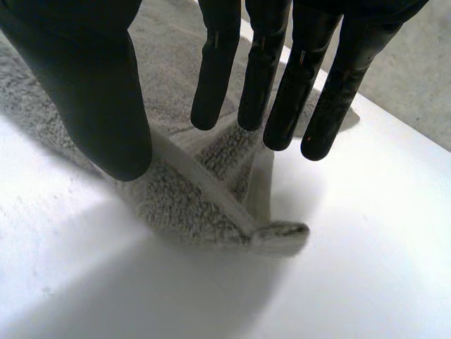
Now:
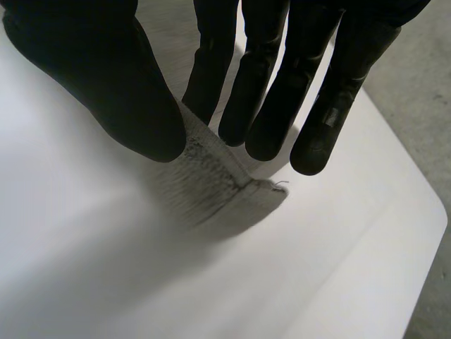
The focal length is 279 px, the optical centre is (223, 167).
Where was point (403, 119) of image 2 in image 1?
[434, 119]
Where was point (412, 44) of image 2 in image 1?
[411, 34]
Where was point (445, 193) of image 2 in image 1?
out of view
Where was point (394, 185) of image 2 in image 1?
out of view
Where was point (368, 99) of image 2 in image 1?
[381, 109]
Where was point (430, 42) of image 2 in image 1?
[433, 24]
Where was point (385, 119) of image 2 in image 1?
[411, 125]
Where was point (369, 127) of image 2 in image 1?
[403, 138]
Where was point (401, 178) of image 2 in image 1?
out of view
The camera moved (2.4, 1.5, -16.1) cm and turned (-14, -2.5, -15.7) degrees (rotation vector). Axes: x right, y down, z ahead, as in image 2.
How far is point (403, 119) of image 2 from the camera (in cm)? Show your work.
Match in image 1: (434, 119)
Lens distortion: small
Corrected for the turn = (434, 119) rotated by (14, 2.5, 15.7) degrees = (480, 110)
Disparity in x = 480 − 403 = 77 px
Pixels from centre = 480 − 223 = 257 px
Depth = (focal length × move right − pixels from centre × move ahead) / disparity = (279 × 2.4 − 257 × (-16.1)) / 77 = (669.6 − (-4137.7)) / 77 = 4807.3 / 77 = 62.4 cm
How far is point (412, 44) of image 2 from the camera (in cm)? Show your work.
Match in image 1: (411, 34)
Lens distortion: small
Corrected for the turn = (411, 34) rotated by (14, 2.5, 15.7) degrees = (503, 4)
Disparity in x = 503 − 412 = 91 px
Pixels from centre = 503 − 223 = 280 px
Depth = (focal length × move right − pixels from centre × move ahead) / disparity = (279 × 2.4 − 280 × (-16.1)) / 91 = (669.6 − (-4508)) / 91 = 5177.6 / 91 = 56.9 cm
